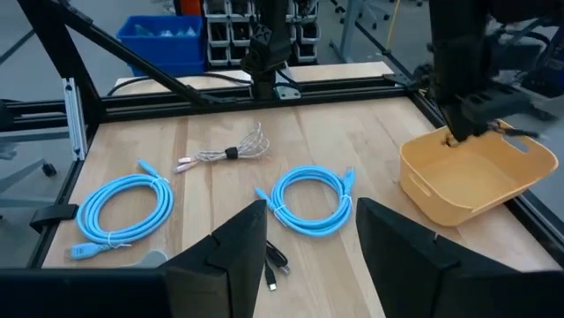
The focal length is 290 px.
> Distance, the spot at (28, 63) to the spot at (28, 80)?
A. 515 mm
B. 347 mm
B
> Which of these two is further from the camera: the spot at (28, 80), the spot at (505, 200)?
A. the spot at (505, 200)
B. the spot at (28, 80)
B
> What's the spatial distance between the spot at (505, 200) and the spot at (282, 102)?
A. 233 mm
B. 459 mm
B
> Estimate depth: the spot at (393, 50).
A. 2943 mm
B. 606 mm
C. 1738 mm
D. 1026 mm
A
